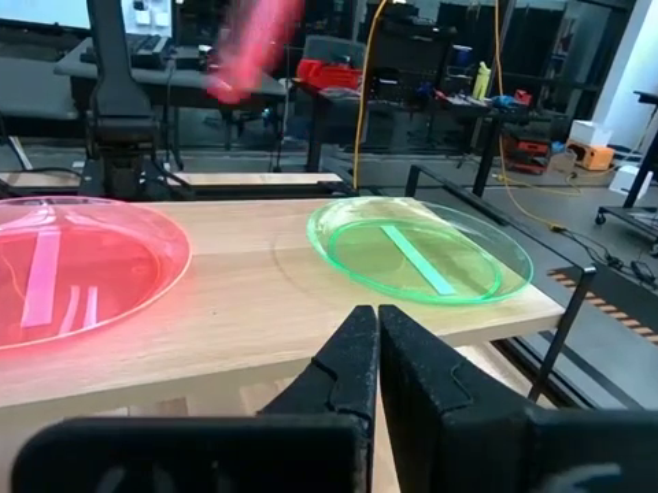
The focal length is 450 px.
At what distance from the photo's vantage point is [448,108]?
2.402 metres

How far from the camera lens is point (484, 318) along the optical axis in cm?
25.9

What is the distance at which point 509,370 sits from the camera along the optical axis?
441 millimetres

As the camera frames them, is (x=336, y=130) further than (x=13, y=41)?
Yes

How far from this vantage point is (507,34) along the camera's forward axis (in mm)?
3581

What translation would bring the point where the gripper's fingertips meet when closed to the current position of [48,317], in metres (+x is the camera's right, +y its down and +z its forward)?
(-0.145, 0.015, 0.101)

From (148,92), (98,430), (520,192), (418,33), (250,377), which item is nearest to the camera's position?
(98,430)

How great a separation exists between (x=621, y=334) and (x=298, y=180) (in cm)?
184.9

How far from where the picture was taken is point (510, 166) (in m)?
3.999

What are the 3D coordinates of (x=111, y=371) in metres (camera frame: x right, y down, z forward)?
(-0.091, 0.053, 0.187)

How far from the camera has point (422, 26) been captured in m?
2.088

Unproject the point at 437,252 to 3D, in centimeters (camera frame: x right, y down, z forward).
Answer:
(8.0, 0.5, 32.3)

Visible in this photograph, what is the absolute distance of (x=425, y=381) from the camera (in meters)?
0.067

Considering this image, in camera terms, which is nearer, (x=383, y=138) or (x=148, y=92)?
(x=148, y=92)

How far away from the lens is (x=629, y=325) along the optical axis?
6.694ft

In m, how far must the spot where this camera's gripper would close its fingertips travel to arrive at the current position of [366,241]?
0.216

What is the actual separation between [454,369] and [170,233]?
25.2 cm

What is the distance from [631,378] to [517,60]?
114.31 inches

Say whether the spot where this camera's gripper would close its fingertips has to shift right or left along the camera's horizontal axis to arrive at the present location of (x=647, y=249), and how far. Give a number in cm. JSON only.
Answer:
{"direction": "right", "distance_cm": 209.2}

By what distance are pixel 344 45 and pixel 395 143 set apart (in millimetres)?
1314

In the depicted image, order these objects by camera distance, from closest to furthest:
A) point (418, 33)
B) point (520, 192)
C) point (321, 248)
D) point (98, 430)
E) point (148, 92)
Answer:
point (98, 430)
point (321, 248)
point (148, 92)
point (418, 33)
point (520, 192)

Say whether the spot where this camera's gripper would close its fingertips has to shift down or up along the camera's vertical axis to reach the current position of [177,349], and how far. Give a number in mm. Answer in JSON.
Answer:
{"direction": "down", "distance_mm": 29}

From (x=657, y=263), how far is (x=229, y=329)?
3246 millimetres

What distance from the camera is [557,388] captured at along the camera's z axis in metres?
0.408

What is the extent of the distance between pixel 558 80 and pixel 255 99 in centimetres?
382.5

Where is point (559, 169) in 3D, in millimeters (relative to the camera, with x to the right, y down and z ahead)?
(2185, -733, 4150)

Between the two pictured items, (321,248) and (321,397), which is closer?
(321,397)
